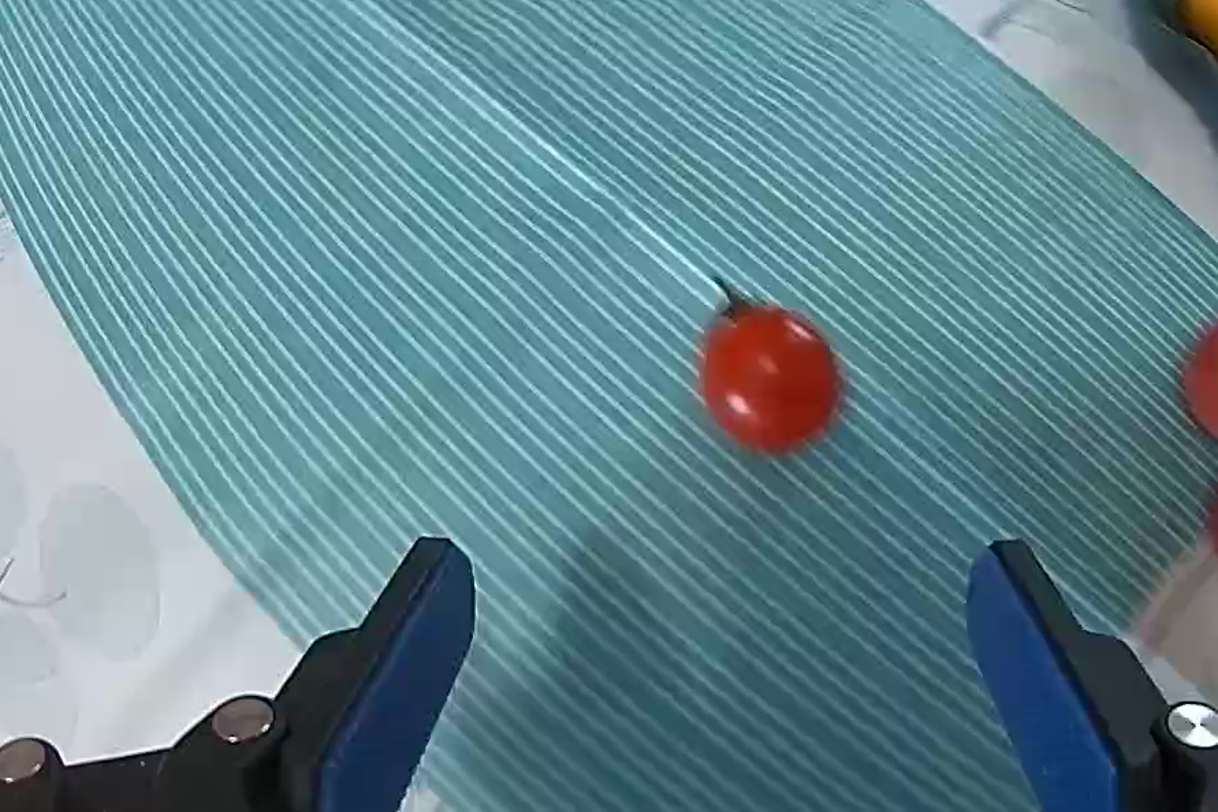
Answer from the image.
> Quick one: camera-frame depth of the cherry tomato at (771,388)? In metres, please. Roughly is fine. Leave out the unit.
0.16
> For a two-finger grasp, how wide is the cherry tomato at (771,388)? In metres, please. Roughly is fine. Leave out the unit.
0.03
